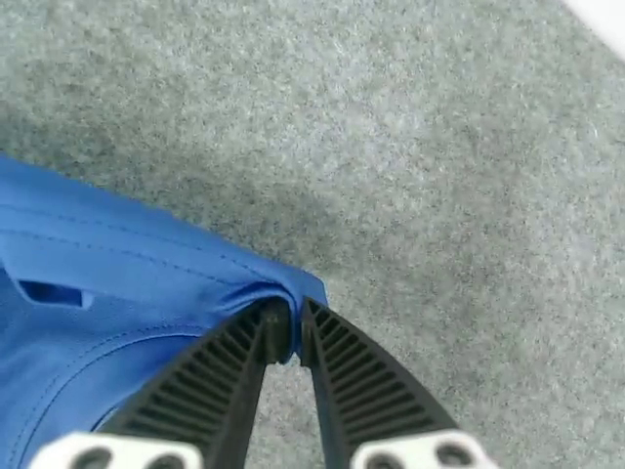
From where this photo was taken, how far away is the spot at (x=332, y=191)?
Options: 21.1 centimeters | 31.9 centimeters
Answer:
21.1 centimeters
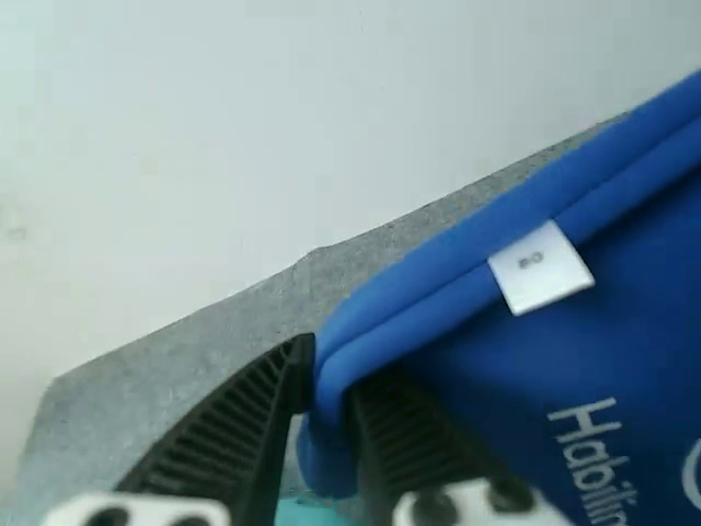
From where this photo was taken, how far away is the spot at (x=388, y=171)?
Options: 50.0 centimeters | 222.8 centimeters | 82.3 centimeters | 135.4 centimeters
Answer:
50.0 centimeters
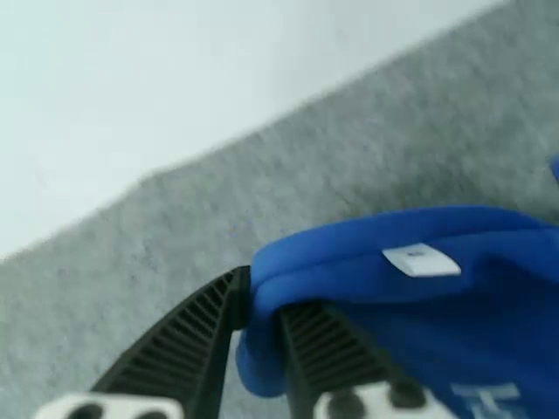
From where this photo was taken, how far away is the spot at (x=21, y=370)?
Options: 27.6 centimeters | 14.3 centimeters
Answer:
27.6 centimeters
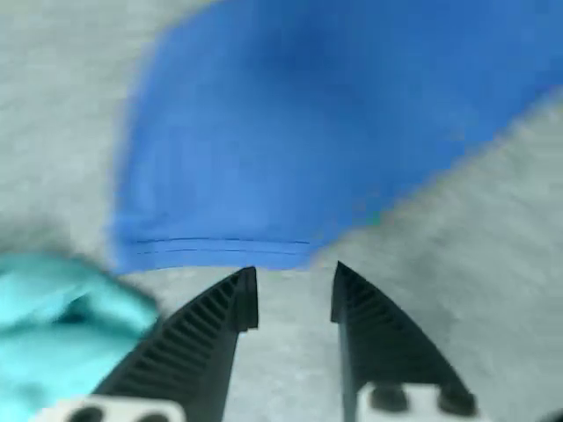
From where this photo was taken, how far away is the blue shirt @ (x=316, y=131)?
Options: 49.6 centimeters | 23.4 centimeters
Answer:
23.4 centimeters
